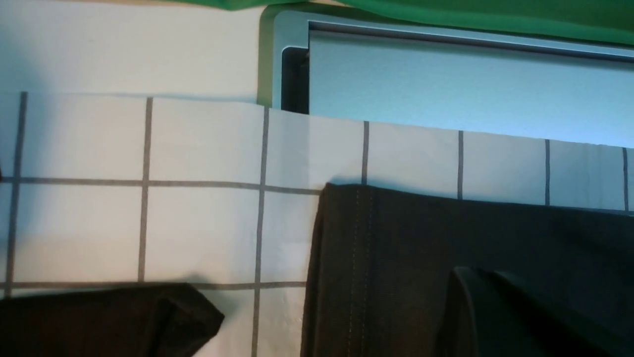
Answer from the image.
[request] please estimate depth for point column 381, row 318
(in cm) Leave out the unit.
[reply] 18.9
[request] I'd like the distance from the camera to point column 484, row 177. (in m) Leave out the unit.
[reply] 0.208
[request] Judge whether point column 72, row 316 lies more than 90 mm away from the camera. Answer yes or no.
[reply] yes
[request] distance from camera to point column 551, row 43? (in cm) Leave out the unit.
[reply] 21.8
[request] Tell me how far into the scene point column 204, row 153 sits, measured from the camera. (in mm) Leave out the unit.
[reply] 174
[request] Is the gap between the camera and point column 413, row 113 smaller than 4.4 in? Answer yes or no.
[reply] no
